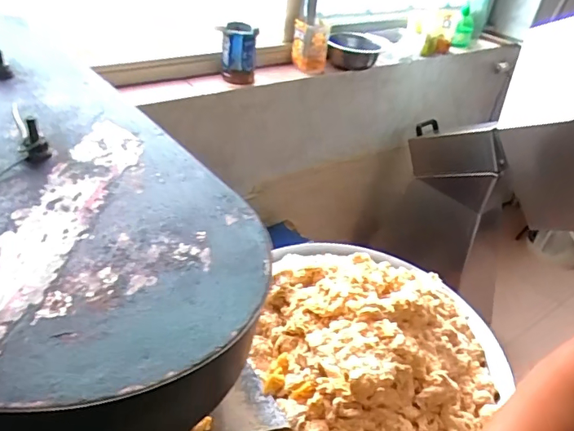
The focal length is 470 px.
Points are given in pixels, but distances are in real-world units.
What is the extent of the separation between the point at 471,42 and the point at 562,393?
4.885ft

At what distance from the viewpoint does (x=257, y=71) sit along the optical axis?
50.14 inches

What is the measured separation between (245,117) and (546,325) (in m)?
1.593

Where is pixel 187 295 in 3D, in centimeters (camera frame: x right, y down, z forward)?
(-7.0, 5.7, 33.5)

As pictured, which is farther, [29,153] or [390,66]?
[390,66]

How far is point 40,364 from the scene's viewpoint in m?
0.267

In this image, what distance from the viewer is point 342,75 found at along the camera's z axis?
1340mm

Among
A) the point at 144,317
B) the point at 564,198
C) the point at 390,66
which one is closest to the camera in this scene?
the point at 144,317

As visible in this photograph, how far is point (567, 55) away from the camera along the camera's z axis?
111.0 cm

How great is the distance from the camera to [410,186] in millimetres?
1683

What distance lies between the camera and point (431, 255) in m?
1.875

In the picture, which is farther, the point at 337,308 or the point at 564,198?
the point at 564,198

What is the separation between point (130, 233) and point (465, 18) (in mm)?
1544

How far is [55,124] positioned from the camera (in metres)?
0.502

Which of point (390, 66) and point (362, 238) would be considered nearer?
point (390, 66)

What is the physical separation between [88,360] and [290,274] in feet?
1.389

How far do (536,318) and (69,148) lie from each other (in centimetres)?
209.3

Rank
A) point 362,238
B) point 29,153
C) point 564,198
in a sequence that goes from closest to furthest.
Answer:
point 29,153 → point 564,198 → point 362,238

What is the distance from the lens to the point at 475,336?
0.728 m

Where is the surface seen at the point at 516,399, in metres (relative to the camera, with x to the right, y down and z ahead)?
(0.207, 0.165, 0.425)

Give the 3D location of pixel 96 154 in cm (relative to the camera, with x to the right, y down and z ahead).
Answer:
(-19.0, -6.0, 47.0)

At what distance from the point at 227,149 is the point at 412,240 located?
80.5cm

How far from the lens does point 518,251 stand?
7.061 feet
